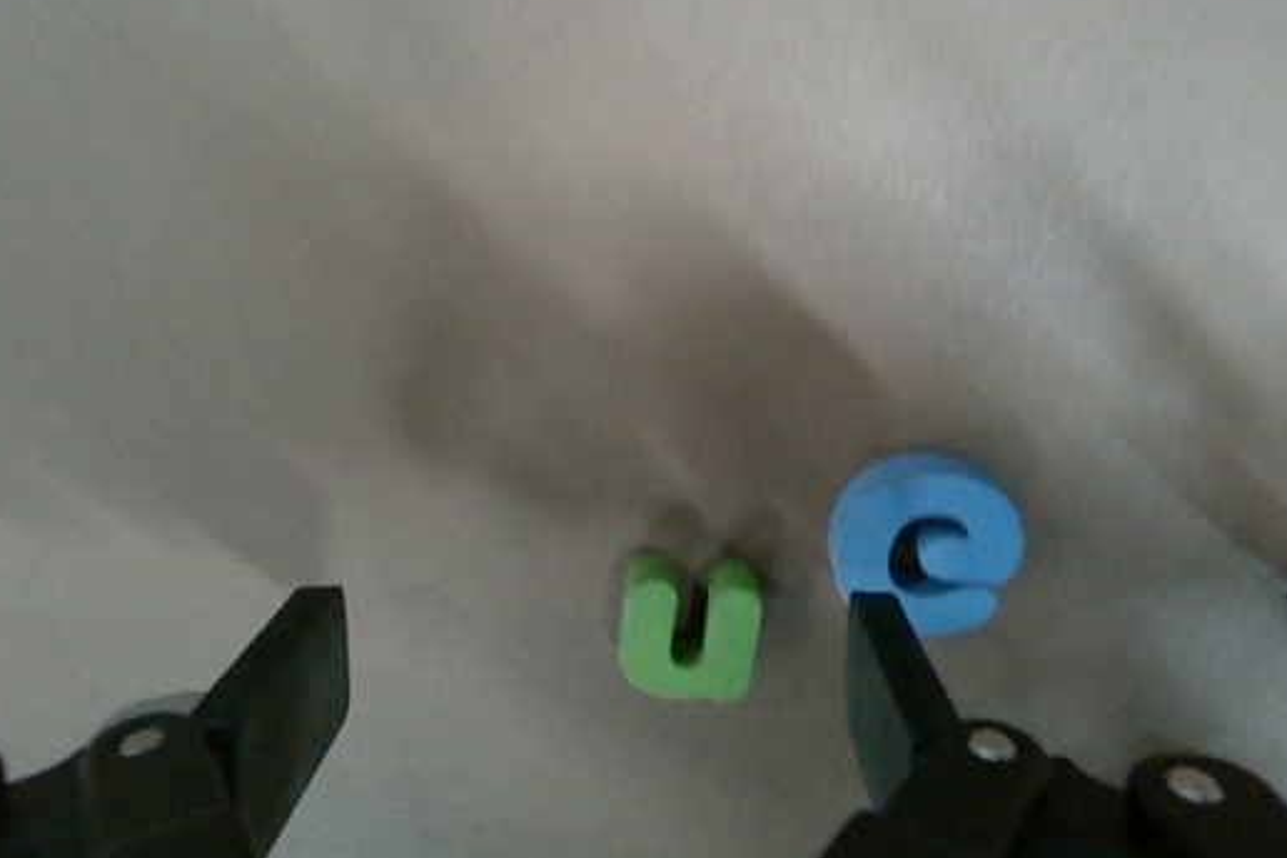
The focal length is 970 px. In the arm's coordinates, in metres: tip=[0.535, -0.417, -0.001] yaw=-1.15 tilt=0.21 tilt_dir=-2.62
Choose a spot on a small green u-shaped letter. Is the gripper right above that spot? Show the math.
Small green u-shaped letter: at (667, 664)
Where the gripper would land: (596, 635)
Offset right in the picture ≈ 0.012 m
Offset up in the picture ≈ 0.001 m
Picture right, in the arm's axes = (cos(yaw), sin(yaw)) = (cos(-1.15), sin(-1.15)) = (0.408, -0.913)
Picture up, in the arm's axes = (-sin(yaw), cos(yaw)) = (0.913, 0.408)
Move = offset right × picture right + offset up × picture up = 0.012 × (0.408, -0.913) + 0.001 × (0.913, 0.408) = (0.006, -0.011) m
Target = tip + move = (0.535, -0.417) + (0.006, -0.011) = (0.541, -0.428) m
Distance to move = √(0.006² + (-0.011)²) = 0.013 m
Lined up (within 0.02 m)? 0.013 < 0.02, so yes
